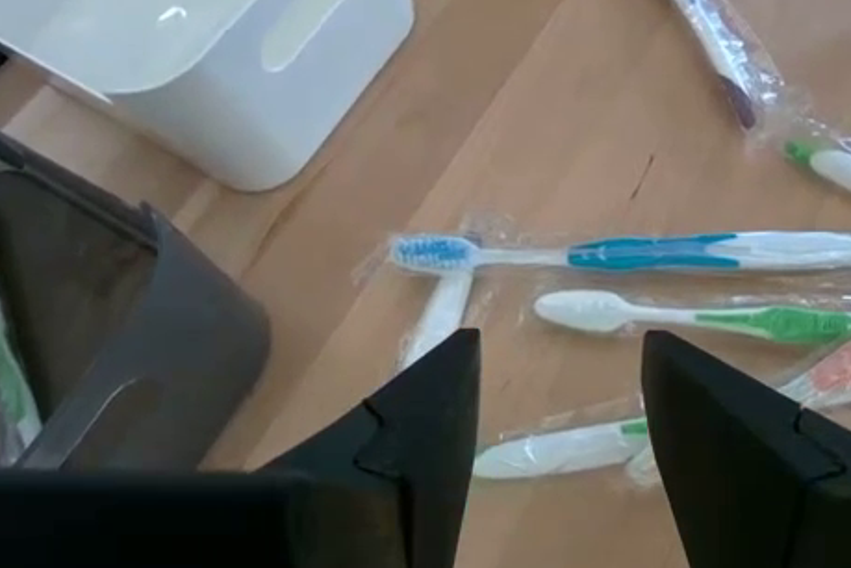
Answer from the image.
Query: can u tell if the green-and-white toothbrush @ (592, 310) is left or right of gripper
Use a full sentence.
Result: With respect to the fingers, the green-and-white toothbrush @ (592, 310) is located on the right.
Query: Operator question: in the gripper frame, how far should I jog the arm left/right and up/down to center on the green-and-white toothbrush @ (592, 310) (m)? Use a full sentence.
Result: The sideways and vertical offset from the gripper's axis to the green-and-white toothbrush @ (592, 310) is 0.02 m to the right and 0.04 m down.
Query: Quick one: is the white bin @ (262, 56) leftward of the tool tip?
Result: Yes
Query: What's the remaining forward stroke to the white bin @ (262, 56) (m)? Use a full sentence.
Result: Along where the gripper points, the separation between its tips and the white bin @ (262, 56) is 0.12 m.
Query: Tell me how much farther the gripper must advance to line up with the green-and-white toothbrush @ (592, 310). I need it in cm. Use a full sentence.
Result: Along the gripper's pointing direction, the green-and-white toothbrush @ (592, 310) lies ahead of the fingertips by 9 cm.
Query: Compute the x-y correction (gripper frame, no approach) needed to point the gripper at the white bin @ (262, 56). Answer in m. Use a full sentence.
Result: To center the white bin @ (262, 56) on the tool axis, the gripper moves 0.10 m to the left and 0.05 m up.
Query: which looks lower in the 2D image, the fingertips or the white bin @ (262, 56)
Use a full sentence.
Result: The fingertips are lower in the 2D image.
